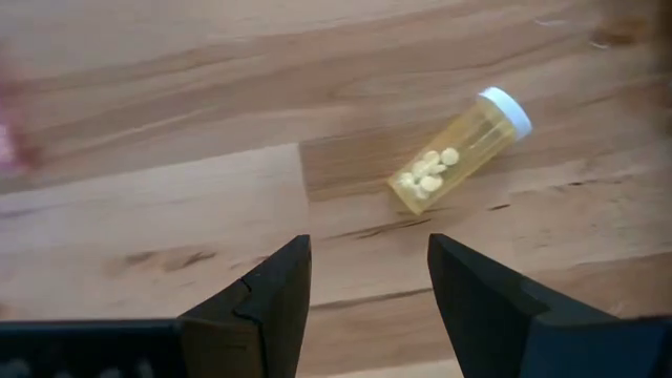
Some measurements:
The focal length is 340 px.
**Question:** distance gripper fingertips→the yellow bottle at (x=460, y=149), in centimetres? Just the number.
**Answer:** 8.5

